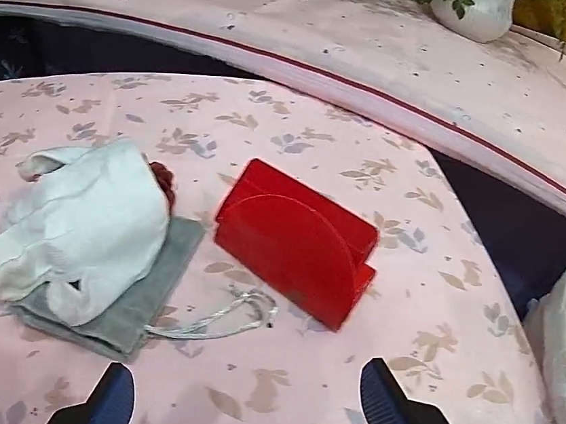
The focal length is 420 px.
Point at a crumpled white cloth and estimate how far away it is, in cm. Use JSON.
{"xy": [86, 228], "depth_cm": 19.2}
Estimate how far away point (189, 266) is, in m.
0.233
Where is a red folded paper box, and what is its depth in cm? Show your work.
Location: (298, 241)
Edges: (268, 285), (326, 197)
Apparent span = √((326 - 268)² + (285 - 197)²) = 105 px
Real span ≈ 5.8 cm
Depth = focal length × real span / apparent span = 420 × 5.8 / 105 = 23.2 cm
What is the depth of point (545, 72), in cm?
58.1
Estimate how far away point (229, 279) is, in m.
0.230
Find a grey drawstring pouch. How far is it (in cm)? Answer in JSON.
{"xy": [114, 324], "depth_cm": 18.7}
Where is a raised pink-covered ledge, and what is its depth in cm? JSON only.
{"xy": [311, 17], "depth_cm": 46.2}
